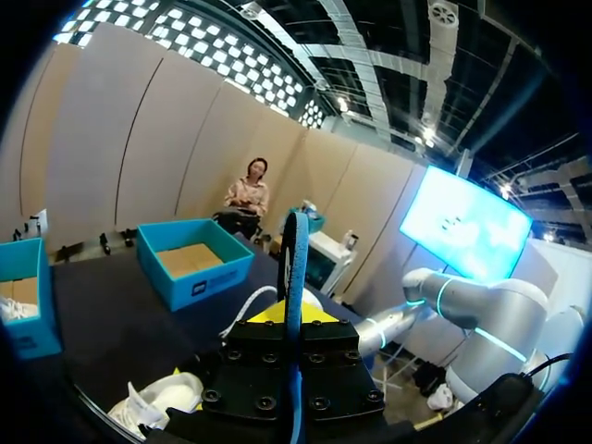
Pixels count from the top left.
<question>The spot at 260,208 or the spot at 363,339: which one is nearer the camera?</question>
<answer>the spot at 363,339</answer>
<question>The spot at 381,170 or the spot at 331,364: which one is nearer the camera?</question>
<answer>the spot at 331,364</answer>
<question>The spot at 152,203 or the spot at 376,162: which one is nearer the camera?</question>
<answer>the spot at 152,203</answer>
